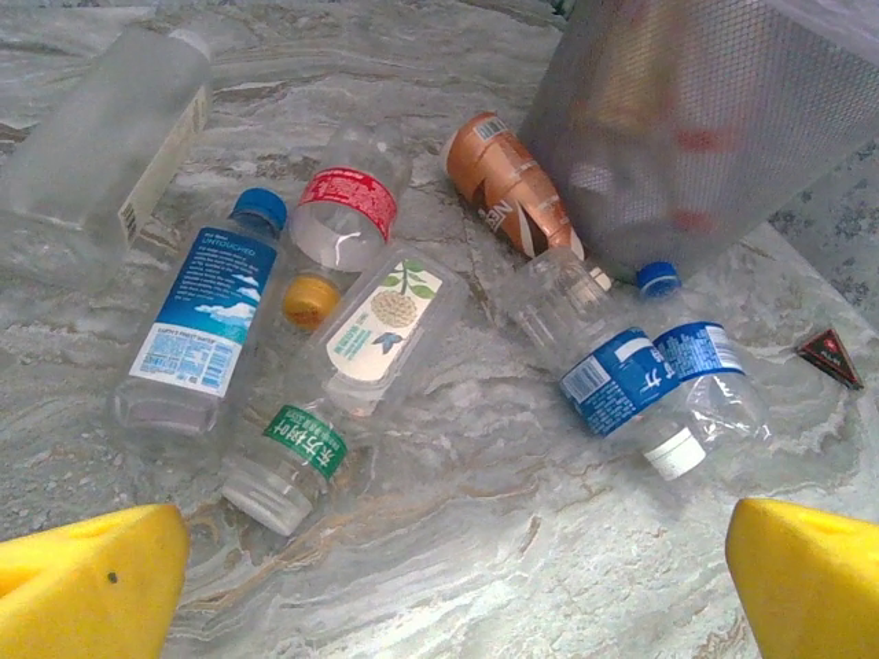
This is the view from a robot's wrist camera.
**A hand reaching in from which edge of the photo is less likely to knock the large frosted bottle at x=103, y=137, right or left?
A: right
B: left**
A

**For a person standing where the camera is and facing the same way, which hand, right or left, is farther from the large frosted bottle at x=103, y=137?
A: right
B: left**
A

